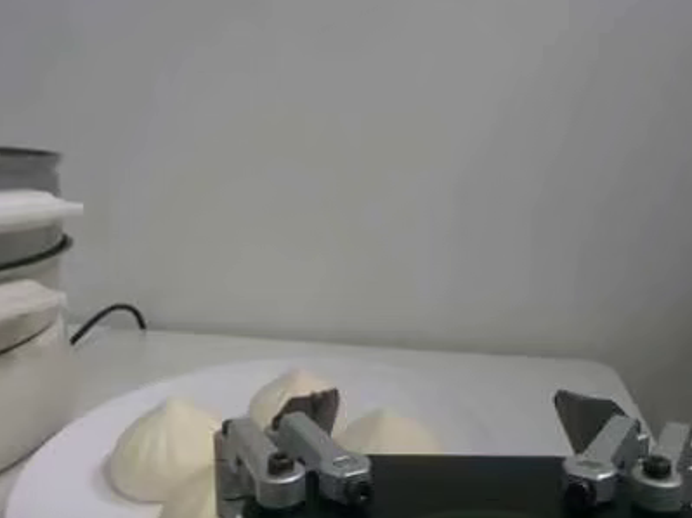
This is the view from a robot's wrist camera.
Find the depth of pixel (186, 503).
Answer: 32.7cm
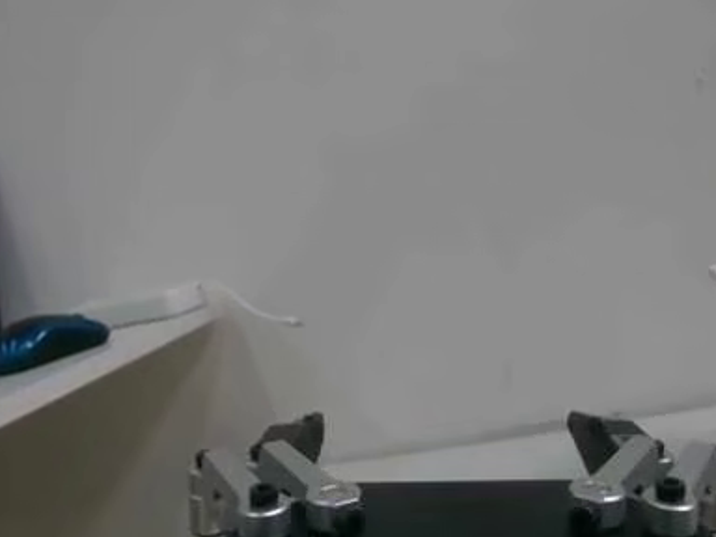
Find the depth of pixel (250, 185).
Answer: 69.0cm
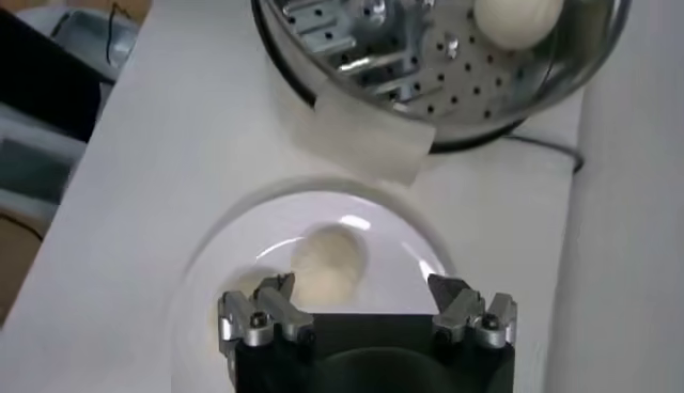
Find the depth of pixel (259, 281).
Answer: 39.1cm
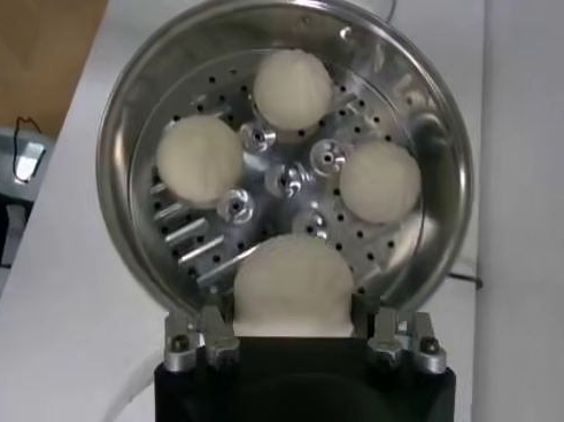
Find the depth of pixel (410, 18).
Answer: 62.1cm
